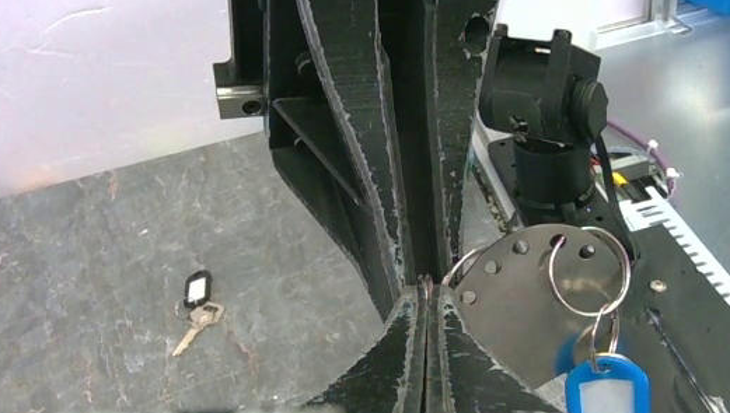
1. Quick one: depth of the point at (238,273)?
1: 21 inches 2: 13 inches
1: 21 inches
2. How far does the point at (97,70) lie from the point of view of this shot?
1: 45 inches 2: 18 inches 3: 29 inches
3: 29 inches
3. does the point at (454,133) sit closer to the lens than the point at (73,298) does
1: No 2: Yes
2: Yes
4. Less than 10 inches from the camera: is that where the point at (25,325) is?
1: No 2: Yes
1: No
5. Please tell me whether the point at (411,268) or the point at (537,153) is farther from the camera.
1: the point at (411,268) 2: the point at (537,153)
2: the point at (537,153)
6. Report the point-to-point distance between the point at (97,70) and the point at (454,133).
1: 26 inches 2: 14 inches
1: 26 inches
